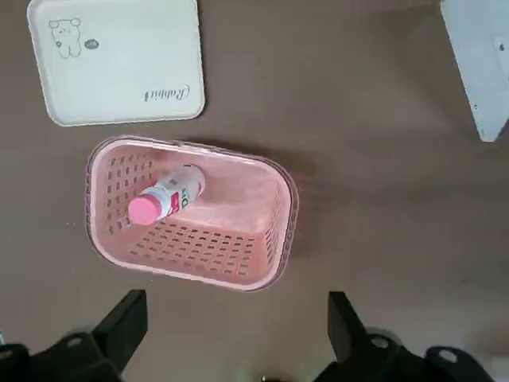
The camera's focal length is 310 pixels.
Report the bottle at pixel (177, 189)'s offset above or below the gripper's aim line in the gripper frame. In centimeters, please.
up: 2.2 cm

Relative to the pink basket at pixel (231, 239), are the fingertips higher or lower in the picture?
lower

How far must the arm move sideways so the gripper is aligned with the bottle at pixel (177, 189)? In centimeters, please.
left: 11.2 cm

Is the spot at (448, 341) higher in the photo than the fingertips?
no

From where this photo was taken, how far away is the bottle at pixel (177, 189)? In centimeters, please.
about 45.5 cm

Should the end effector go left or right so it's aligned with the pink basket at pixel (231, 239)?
left

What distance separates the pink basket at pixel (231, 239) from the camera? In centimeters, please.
about 58.2 cm

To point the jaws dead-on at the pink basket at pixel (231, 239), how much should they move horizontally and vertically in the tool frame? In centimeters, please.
left: 4.6 cm, down: 8.5 cm

